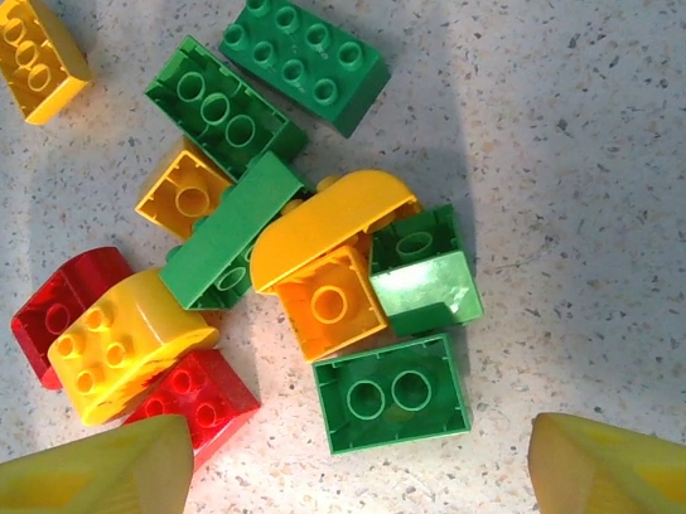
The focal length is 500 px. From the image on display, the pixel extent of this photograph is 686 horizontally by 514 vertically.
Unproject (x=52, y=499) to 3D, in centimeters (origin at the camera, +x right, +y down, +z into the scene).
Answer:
(-4.3, 3.6, 7.2)

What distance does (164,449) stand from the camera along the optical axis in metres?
0.081

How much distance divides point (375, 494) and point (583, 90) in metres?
0.167

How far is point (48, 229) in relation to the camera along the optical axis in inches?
9.71

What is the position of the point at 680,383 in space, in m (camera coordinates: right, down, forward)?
(0.109, 0.041, 0.156)

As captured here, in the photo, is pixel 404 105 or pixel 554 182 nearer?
pixel 554 182

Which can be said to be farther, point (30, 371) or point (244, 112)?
point (30, 371)

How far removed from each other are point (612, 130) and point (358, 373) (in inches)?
4.88

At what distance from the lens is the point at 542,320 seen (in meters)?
0.172

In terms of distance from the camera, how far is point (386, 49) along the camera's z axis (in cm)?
20.1

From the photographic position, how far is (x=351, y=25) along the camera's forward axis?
0.679 feet

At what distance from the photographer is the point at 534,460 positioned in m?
0.091

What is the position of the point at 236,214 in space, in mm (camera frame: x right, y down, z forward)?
(-38, -15, 178)

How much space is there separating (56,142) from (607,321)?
0.864 feet

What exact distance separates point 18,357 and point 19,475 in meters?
0.210

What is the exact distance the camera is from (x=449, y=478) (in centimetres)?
17.6

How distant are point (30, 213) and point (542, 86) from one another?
24.7 cm

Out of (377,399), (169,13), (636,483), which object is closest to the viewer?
(636,483)

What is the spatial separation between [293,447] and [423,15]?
18.1 cm

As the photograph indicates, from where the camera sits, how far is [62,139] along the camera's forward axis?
0.250m

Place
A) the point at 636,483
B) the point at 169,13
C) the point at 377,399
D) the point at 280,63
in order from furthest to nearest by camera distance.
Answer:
the point at 169,13
the point at 280,63
the point at 377,399
the point at 636,483

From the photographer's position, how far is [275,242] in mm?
172

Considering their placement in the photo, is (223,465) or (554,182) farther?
(223,465)
